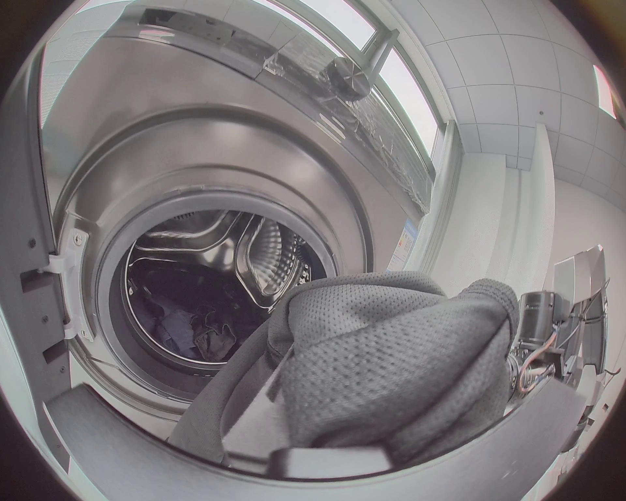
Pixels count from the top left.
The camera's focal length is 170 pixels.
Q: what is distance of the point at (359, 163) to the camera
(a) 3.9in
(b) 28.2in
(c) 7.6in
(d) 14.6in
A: (c)
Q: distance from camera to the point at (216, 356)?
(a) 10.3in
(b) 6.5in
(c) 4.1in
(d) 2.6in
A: (a)
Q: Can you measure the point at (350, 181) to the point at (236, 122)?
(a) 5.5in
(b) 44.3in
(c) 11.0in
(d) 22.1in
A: (a)
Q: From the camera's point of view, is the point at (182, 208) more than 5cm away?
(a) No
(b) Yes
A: (b)
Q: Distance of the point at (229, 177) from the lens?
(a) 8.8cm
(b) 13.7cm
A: (b)
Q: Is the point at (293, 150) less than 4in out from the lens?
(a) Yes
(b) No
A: (b)
